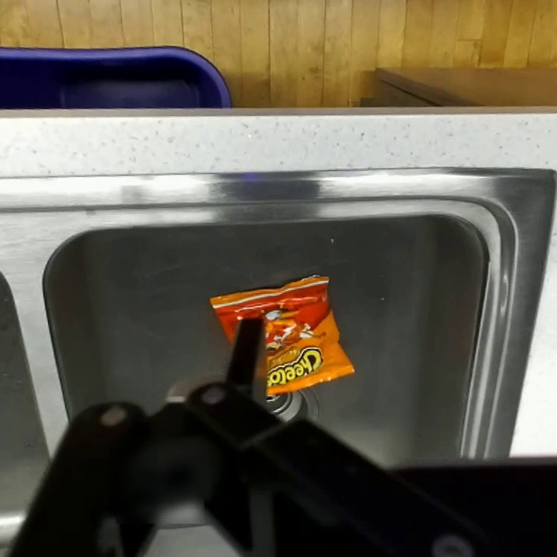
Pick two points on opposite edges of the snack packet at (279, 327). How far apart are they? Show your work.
Actual span ≈ 11.5 cm
Endpoints: (268, 289), (297, 389)
Apparent span = √((297 - 268)² + (389 - 289)²) = 104 px
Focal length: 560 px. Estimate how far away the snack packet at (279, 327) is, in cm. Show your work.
Depth = focal length × actual span / apparent span = 560 × 11.5 / 104 = 61.9 cm
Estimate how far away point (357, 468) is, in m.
0.09
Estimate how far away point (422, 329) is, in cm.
61.4
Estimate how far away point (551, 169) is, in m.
0.45
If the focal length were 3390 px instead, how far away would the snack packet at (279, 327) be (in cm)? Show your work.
Depth = focal length × actual span / apparent span = 3390 × 11.5 / 104 = 374.9 cm
